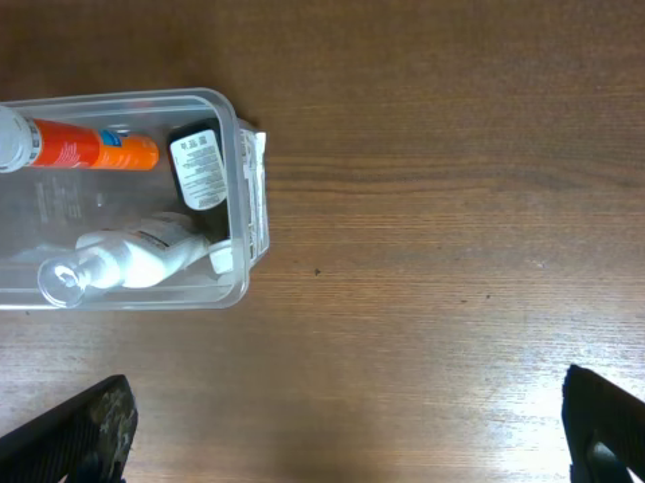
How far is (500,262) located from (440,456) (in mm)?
179

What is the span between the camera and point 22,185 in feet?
1.279

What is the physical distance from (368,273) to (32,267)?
308 millimetres

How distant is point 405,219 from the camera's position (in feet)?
1.128

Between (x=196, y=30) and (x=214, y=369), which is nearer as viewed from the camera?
(x=196, y=30)

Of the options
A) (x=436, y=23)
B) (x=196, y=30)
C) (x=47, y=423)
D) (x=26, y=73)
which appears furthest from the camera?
(x=26, y=73)

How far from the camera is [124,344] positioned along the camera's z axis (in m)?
0.403

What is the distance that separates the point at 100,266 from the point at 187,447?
0.239m

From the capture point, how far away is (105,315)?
0.401m

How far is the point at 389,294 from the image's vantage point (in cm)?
35.6

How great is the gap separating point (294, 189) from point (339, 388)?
17.5 centimetres

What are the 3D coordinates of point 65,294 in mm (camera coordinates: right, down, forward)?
(-143, 29, 243)

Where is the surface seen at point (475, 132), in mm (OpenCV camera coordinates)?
(115, -82, 325)

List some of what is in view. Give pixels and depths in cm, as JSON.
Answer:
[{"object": "white label", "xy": [196, 169], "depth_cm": 31.6}]

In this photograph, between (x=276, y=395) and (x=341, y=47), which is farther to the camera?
(x=276, y=395)

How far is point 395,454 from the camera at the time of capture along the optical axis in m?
0.381

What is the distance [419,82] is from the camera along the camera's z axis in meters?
0.325

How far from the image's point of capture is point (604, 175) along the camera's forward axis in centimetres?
31.6
